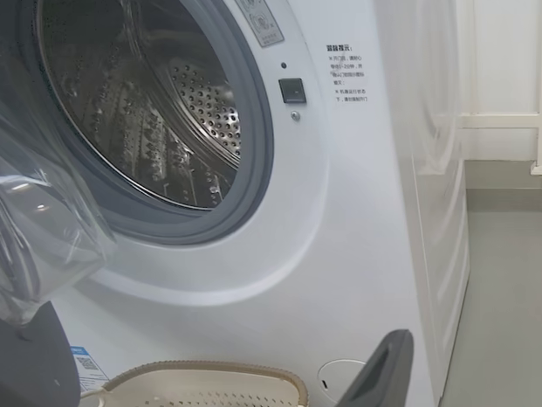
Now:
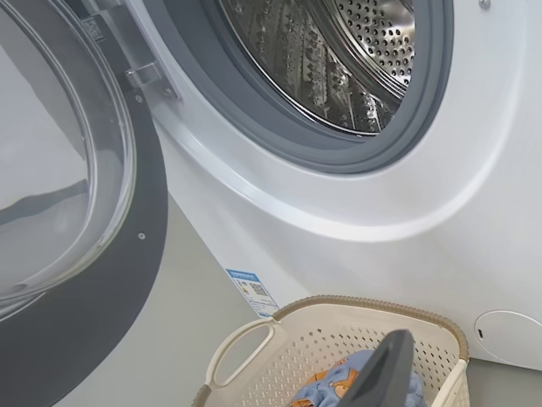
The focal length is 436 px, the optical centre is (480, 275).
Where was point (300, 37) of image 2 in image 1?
[139, 119]
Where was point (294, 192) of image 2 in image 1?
[130, 263]
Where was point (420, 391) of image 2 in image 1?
out of view
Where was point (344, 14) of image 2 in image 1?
[186, 100]
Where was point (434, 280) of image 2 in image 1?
[272, 338]
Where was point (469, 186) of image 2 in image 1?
[297, 253]
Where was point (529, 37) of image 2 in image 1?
[331, 143]
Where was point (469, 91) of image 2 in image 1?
[290, 178]
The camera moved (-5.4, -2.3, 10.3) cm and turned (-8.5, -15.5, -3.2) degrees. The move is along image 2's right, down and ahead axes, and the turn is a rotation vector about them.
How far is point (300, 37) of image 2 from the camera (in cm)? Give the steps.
Match in image 1: (139, 119)
Lens distortion: too large to triangulate
Depth by eye ≈ 55.6 cm
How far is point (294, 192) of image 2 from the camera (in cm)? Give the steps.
Match in image 1: (130, 263)
Lens distortion: small
Corrected for the turn = (130, 263) rotated by (8.5, 15.5, 3.2) degrees = (291, 190)
Disparity in x = 291 − 294 = -3 px, too small to triangulate
Depth by eye ≈ 51.2 cm
